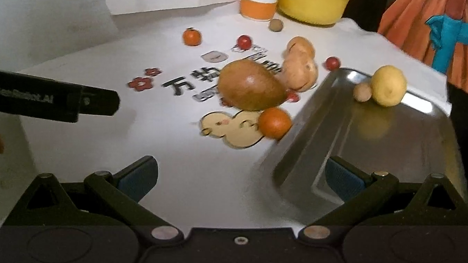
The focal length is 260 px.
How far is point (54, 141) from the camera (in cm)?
19.4
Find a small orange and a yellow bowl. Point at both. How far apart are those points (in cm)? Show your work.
Small orange: at (274, 122), depth ~ 24.1 cm
Yellow bowl: at (312, 6), depth ~ 53.9 cm
Offset across the image ~ 25.7 cm
Depth offset = 53.9 - 24.1 = 29.8 cm
Total distance = sqrt(offset across the image**2 + depth offset**2) = sqrt(25.7**2 + 29.8**2) = 39.4 cm
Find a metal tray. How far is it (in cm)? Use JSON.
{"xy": [408, 140], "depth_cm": 26.7}
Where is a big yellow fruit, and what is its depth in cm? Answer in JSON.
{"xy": [389, 84], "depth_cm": 29.8}
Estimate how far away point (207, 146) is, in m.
0.229
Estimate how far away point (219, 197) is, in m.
0.186
